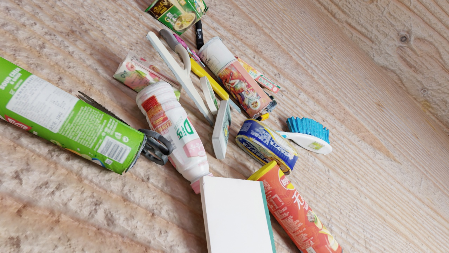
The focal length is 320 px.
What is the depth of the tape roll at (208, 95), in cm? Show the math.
Opposite edges: (203, 76), (216, 114)
Physical span across the view ~ 8.7 cm
Span in the image = sqrt((216 - 203)**2 + (114 - 76)**2) = 40 px
Distance = focal length * physical span / span in the image = 320 * 8.7 / 40 = 69.6 cm
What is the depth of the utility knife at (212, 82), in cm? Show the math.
Opposite edges: (190, 63), (240, 109)
Physical span across the view ~ 16.1 cm
Span in the image = sqrt((240 - 190)**2 + (109 - 63)**2) = 68 px
Distance = focal length * physical span / span in the image = 320 * 16.1 / 68 = 75.8 cm
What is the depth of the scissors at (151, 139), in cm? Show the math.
Opposite edges: (78, 95), (168, 155)
Physical span across the view ~ 16.7 cm
Span in the image = sqrt((168 - 78)**2 + (155 - 95)**2) = 108 px
Distance = focal length * physical span / span in the image = 320 * 16.7 / 108 = 49.5 cm
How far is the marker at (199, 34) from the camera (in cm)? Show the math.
Opposite edges: (198, 21), (200, 48)
Physical span across the view ~ 7.5 cm
Span in the image = sqrt((200 - 198)**2 + (48 - 21)**2) = 27 px
Distance = focal length * physical span / span in the image = 320 * 7.5 / 27 = 88.9 cm
